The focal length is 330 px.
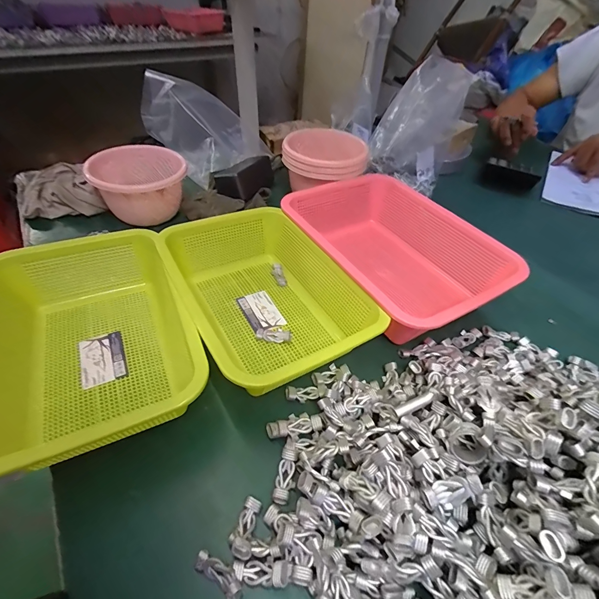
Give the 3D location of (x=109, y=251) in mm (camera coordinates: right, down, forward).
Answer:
(-238, -61, 420)

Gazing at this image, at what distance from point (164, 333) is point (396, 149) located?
52.6cm

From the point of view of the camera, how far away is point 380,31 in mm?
702

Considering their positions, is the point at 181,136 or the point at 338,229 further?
the point at 181,136

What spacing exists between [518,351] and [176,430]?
392 millimetres

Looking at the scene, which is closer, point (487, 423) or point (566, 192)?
point (487, 423)

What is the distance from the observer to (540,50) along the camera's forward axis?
4.531ft

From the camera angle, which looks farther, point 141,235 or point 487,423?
point 141,235

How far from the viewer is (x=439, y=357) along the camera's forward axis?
39.6 cm

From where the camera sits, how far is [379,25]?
2.272 ft

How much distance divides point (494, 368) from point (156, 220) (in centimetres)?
53.8

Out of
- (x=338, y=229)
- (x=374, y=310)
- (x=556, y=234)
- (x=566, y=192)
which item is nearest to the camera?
(x=374, y=310)

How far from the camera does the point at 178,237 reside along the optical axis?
43.5 centimetres

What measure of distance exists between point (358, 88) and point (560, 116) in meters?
0.984

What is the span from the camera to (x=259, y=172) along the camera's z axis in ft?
2.096

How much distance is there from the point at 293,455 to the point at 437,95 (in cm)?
62.2

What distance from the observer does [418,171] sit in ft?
2.107

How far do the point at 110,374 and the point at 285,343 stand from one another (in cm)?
19.5

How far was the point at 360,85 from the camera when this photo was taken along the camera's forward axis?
2.372 feet

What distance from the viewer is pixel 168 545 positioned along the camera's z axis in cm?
28.6

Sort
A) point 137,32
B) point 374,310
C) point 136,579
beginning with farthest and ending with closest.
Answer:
1. point 137,32
2. point 374,310
3. point 136,579

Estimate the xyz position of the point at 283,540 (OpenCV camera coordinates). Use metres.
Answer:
(-0.012, 0.180, 0.250)

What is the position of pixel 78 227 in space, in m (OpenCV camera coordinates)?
(-0.349, -0.113, 0.528)
